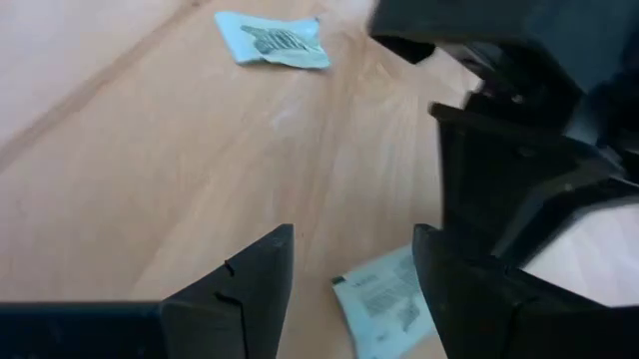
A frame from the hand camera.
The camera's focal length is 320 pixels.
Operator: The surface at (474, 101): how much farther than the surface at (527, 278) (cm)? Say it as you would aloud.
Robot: six centimetres
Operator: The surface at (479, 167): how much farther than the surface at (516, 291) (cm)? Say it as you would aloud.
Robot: six centimetres
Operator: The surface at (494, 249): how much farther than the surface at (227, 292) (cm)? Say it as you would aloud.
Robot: six centimetres
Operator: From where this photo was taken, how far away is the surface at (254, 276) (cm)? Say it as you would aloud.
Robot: seven centimetres
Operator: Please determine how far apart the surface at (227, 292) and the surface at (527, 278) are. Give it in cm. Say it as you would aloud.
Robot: six centimetres
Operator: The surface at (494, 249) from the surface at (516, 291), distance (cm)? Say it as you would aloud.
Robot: seven centimetres
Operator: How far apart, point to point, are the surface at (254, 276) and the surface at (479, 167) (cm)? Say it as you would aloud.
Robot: ten centimetres
